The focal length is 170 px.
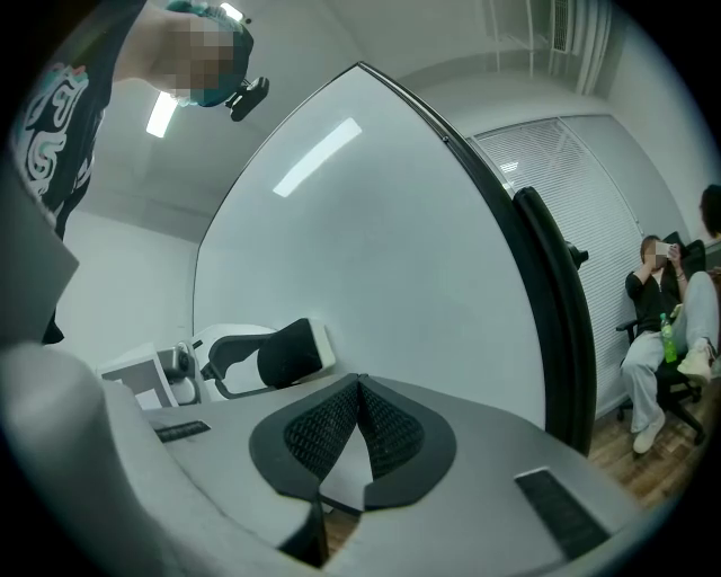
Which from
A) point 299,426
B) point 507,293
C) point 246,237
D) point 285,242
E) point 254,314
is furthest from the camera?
point 246,237

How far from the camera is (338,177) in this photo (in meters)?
0.197

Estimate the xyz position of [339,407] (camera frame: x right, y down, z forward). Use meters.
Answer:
(-0.011, 0.065, 0.081)

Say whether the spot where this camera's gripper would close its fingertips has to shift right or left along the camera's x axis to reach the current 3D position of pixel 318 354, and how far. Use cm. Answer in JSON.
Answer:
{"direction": "left", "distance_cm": 3.1}

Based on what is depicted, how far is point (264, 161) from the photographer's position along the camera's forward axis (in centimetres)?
37.1

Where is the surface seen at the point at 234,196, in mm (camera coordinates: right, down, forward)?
(-431, -311, 466)

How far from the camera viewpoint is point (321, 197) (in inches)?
8.16

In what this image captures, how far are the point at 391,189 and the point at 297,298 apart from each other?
0.162 metres

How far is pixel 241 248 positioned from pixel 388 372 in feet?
1.264

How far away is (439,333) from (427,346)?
1.4cm

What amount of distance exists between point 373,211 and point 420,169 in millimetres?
63

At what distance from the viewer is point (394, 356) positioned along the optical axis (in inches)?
5.23

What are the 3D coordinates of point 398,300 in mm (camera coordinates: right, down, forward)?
(31, 11, 138)

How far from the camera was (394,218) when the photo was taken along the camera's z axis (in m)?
0.149

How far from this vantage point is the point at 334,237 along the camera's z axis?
0.185 metres

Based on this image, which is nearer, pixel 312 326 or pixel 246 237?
pixel 312 326

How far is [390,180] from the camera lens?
0.512 ft

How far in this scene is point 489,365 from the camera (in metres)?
0.096

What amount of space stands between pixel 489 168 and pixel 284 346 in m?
0.253

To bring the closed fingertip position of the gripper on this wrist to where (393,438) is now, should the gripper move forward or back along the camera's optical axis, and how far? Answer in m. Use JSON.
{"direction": "back", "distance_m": 0.044}

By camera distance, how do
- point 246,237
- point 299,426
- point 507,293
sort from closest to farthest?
point 299,426 < point 507,293 < point 246,237

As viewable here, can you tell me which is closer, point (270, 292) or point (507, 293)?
point (507, 293)

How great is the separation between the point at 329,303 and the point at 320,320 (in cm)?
2.2

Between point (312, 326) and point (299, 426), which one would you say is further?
point (312, 326)

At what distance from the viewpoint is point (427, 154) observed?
0.453 ft

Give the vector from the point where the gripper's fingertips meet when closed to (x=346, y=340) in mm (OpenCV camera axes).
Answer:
(-6, -1, 52)

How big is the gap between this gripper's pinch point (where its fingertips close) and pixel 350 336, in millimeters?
51
